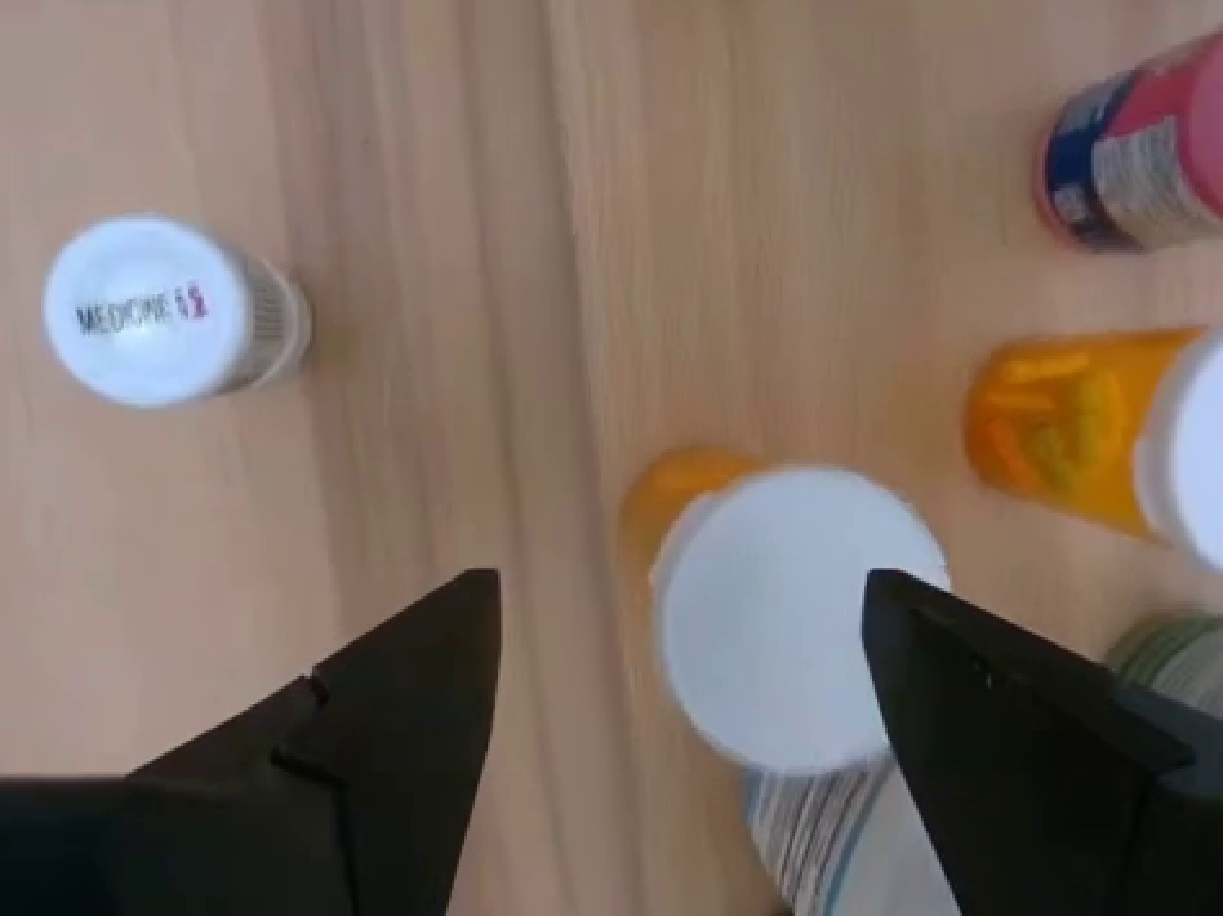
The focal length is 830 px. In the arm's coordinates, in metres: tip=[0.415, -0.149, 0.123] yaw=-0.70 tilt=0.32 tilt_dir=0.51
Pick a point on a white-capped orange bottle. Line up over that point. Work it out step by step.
White-capped orange bottle: pixel (770, 620)
Spot straight below the gripper: (680, 582)
Error right in the picture ≈ 0.014 m
Error up in the picture ≈ -0.006 m
Picture right, in the arm's axes = (cos(yaw), sin(yaw)) = (cos(-0.70), sin(-0.70)) = (0.765, -0.644)
Picture up, in the arm's axes = (-sin(yaw), cos(yaw)) = (0.644, 0.765)
Move = error right · picture right + error up · picture up = 0.014 · (0.765, -0.644) + (-0.006) · (0.644, 0.765) = (0.007, -0.014) m
Target = tip + move = (0.415, -0.149) + (0.007, -0.014) = (0.422, -0.163) m
Length of the move = √(0.007² + (-0.014)²) = 0.016 m
Already lined up (within 0.02 m)? 0.016 < 0.02, so yes
